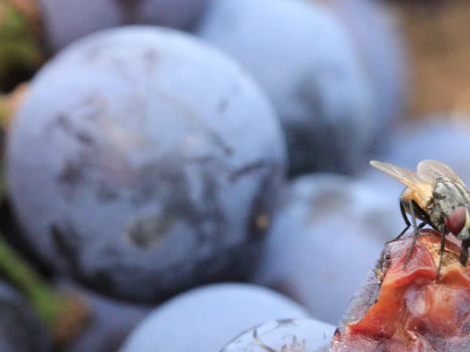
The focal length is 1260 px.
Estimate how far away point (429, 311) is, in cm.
5.2
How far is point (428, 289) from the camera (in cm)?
5.2
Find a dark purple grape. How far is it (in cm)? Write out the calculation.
Pixel: (146, 163)
Edge pixels: (24, 98), (263, 230)
Size in pixels = sqrt((263 - 24)^2 + (230 - 98)^2) = 273 px
Physical size ≈ 1.5 cm
Depth = focal length * physical size / size in pixels = 1260 * 1.5 / 273 = 6.9 cm
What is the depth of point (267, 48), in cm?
8.5
